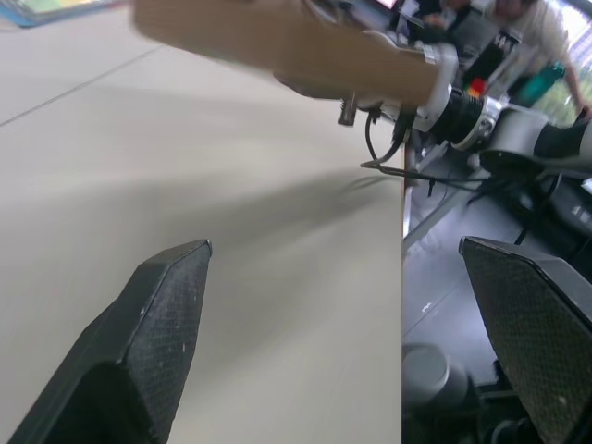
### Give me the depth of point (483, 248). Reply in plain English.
It's about 91 millimetres away.

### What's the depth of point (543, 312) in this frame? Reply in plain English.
That's 69 millimetres.

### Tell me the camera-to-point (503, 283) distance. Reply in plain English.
It's 82 millimetres away.

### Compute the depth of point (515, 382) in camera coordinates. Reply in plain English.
Somewhere near 76 millimetres.

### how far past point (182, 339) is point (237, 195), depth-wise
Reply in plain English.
by 283 millimetres

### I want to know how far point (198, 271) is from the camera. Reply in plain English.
91 millimetres, roughly.

